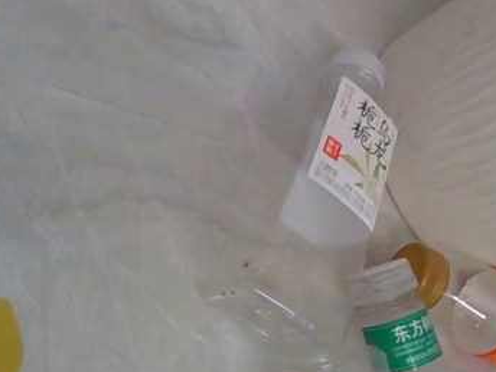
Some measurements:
In the image, is the white-labelled bottle seen at [348, 147] down or up with respect to the green-labelled bottle seen at [404, 322]?

up

Is the green-labelled bottle seen at [404, 322] placed to the right of the hand? Answer yes or no.

yes

Is the gripper to the right of the white-labelled bottle seen at [348, 147]? Answer yes or no.

no

Can you tell me whether moving the gripper 90 mm forward would bring its fingertips beyond the white-labelled bottle seen at [348, 147]? Answer yes or no.

no

